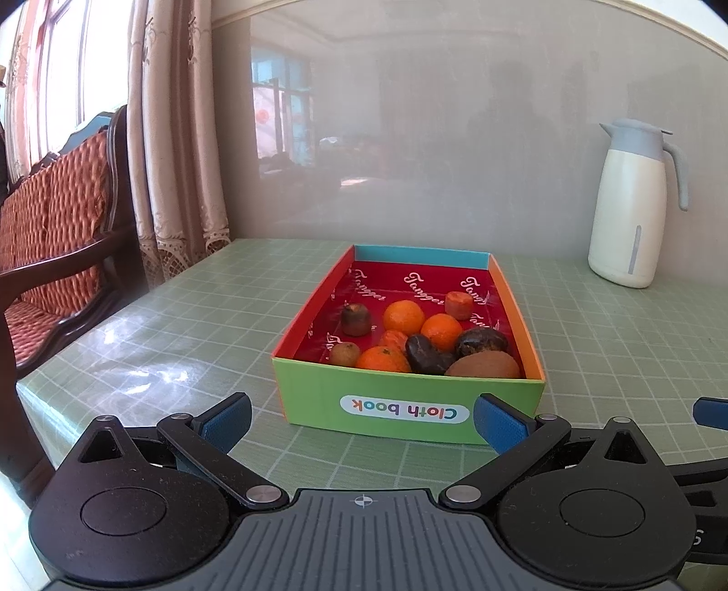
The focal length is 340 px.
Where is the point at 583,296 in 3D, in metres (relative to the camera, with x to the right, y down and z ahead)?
(0.304, -0.025, 0.399)

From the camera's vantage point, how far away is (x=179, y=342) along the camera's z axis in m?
0.324

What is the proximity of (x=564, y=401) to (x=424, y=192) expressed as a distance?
1.506 feet

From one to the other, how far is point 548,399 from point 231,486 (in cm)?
25.3

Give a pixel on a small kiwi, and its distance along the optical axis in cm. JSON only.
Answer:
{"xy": [345, 353], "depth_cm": 26.4}

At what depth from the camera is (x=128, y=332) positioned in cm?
34.2

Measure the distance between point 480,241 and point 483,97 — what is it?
269 millimetres

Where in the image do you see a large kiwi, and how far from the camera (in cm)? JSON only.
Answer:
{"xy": [483, 366], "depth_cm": 21.2}

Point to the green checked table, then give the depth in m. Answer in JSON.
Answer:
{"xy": [182, 328], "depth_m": 0.350}

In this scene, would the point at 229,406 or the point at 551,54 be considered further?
the point at 551,54

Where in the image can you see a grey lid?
(637,139)

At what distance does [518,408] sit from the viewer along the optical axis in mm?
181

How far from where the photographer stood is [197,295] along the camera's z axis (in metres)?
0.429

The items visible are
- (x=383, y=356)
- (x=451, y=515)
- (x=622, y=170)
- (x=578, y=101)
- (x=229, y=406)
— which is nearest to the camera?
(x=451, y=515)

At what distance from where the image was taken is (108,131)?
56.4 centimetres

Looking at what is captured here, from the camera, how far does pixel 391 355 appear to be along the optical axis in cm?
23.5

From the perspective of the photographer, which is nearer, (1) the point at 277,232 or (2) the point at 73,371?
(2) the point at 73,371

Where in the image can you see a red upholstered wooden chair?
[55,255]

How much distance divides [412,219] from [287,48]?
1.458 ft

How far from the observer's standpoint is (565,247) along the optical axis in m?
0.542

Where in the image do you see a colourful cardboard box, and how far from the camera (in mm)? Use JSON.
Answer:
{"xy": [405, 412], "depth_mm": 199}

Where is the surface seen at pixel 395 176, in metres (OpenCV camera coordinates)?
(0.058, -0.254, 0.587)

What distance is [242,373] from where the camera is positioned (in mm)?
280
